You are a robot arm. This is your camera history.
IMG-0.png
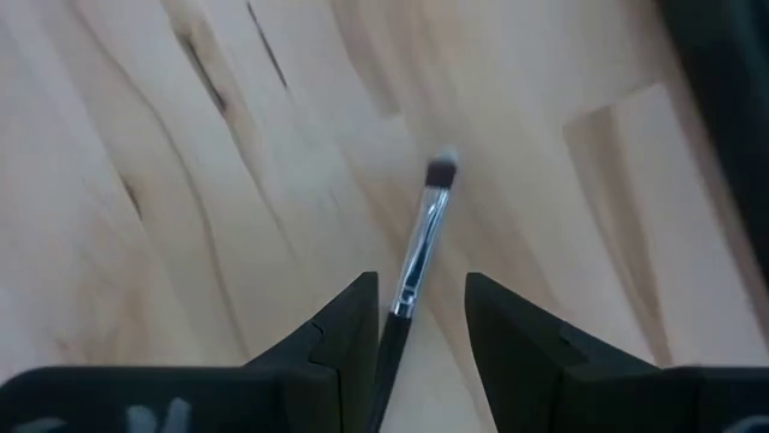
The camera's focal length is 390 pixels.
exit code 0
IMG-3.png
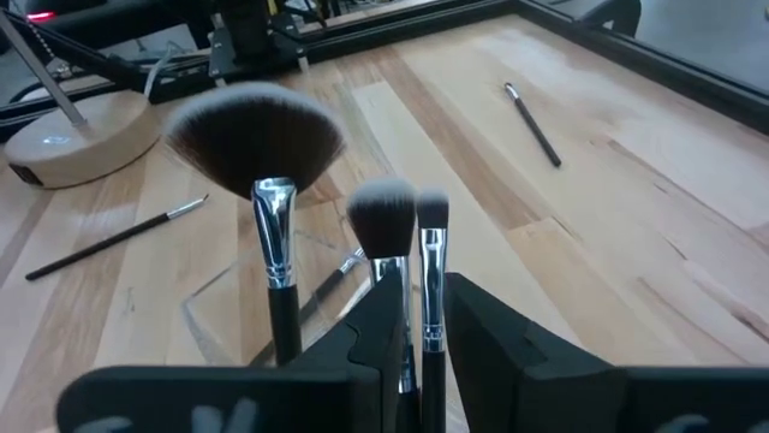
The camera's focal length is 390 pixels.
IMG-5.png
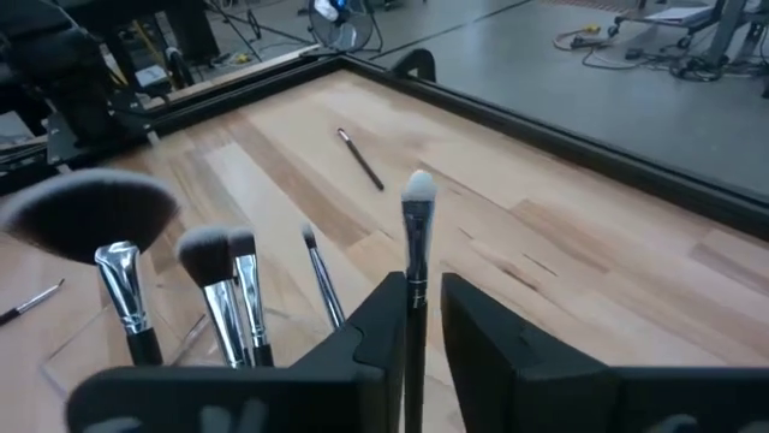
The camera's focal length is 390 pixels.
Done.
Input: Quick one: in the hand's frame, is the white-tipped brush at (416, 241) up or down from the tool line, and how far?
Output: 15 millimeters up
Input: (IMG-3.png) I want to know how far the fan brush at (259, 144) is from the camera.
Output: 151 millimeters
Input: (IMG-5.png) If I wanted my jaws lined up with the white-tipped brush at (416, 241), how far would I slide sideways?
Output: 3 millimeters left
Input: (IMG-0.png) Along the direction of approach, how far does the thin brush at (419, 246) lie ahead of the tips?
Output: 18 millimeters
